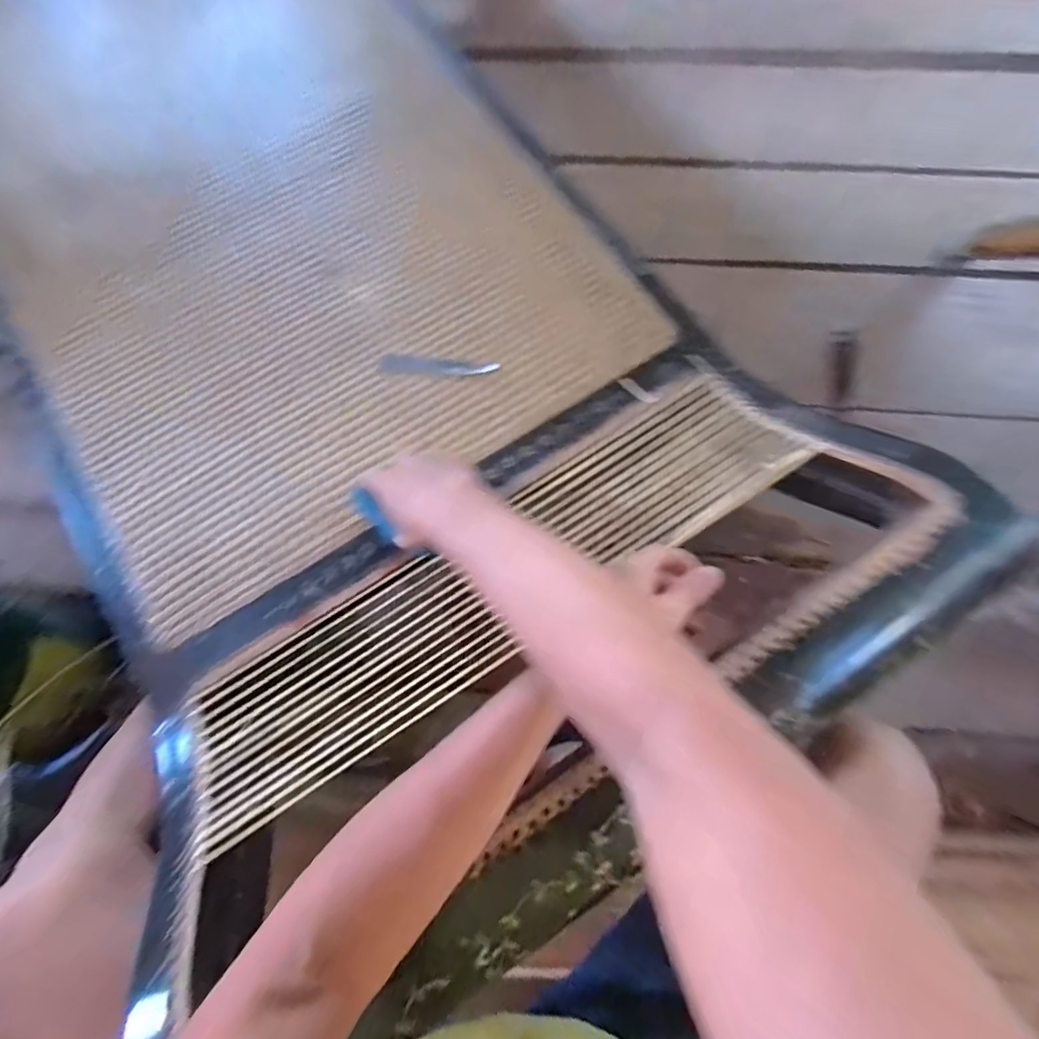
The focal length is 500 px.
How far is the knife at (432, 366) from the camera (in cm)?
60.8
